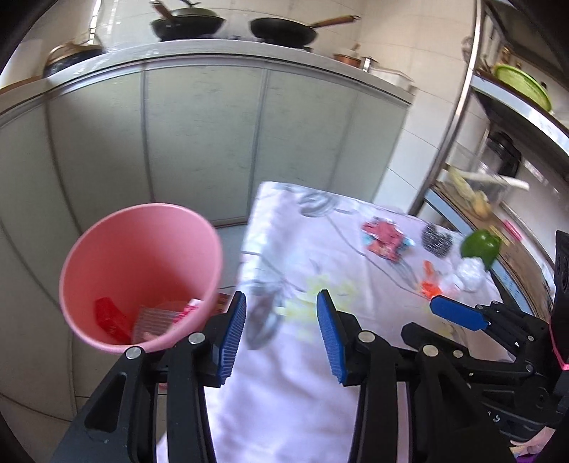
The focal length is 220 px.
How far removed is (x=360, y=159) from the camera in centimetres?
99.1

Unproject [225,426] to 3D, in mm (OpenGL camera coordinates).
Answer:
(-44, -141, -120)

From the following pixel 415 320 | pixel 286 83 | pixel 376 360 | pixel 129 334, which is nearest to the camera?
pixel 376 360

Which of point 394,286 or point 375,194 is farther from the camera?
point 375,194

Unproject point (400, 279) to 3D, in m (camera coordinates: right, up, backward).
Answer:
(0.171, -0.054, -0.284)

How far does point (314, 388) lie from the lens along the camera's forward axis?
0.164m

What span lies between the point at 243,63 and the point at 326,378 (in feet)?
2.572

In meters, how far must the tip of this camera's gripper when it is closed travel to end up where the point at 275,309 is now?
0.096

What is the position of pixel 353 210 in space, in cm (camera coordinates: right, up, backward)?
(12.4, 5.6, -37.2)

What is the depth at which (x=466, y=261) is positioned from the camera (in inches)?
11.02

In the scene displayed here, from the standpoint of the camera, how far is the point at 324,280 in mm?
261

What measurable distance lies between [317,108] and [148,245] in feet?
2.456

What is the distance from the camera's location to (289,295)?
235 millimetres

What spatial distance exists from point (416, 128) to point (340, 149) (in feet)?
1.473

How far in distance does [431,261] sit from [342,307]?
0.221 metres

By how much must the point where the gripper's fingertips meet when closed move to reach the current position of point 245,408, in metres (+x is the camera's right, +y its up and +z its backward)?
(-0.029, -0.097, -0.006)

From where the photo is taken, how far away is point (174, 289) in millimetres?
382

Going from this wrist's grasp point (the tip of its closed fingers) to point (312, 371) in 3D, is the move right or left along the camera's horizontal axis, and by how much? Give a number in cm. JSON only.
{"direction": "right", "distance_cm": 2.7}

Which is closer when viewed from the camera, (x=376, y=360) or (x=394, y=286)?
(x=376, y=360)

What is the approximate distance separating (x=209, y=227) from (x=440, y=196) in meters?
0.605

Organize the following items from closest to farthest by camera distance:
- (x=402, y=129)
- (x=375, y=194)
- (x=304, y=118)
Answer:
(x=304, y=118) → (x=402, y=129) → (x=375, y=194)

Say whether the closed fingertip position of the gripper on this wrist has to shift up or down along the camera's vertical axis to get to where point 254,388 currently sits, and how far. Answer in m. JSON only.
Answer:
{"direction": "down", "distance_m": 0.086}

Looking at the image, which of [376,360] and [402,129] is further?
[402,129]

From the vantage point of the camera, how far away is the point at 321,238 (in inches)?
12.39

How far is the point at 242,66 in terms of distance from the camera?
0.520m

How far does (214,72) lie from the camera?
0.502 m
